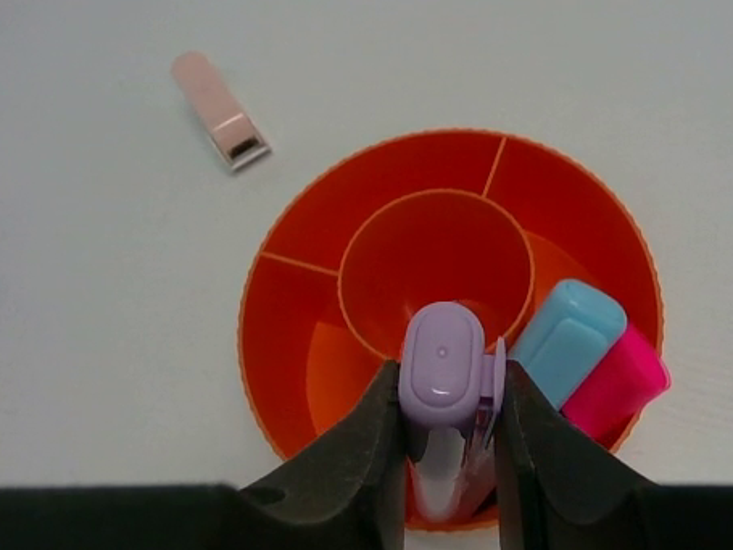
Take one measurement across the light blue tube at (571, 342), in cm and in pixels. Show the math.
Physical size ≈ 2.2 cm
Edge pixels: (536, 313), (597, 364)
Size in the image = √((597 − 536)² + (364 − 313)²) = 80 px
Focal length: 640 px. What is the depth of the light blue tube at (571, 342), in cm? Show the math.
Depth = focal length × physical size / size in the image = 640 × 2.2 / 80 = 17.6 cm
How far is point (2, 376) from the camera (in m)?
0.326
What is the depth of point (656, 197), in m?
0.335
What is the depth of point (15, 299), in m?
0.345
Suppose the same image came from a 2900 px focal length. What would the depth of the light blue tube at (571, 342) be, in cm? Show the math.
Depth = focal length × physical size / size in the image = 2900 × 2.2 / 80 = 79.8 cm
